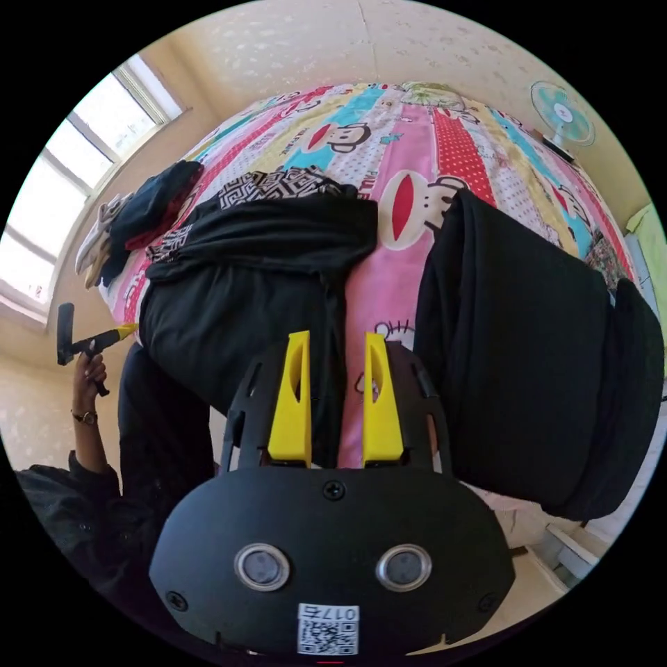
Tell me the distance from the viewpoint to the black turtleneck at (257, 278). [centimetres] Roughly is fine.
24 cm
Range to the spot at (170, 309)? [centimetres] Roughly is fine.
25 cm
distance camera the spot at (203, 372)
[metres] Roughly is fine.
0.22 m
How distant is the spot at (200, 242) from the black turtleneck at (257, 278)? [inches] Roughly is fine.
6 in
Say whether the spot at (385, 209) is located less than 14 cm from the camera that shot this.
No
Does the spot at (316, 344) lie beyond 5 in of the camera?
Yes
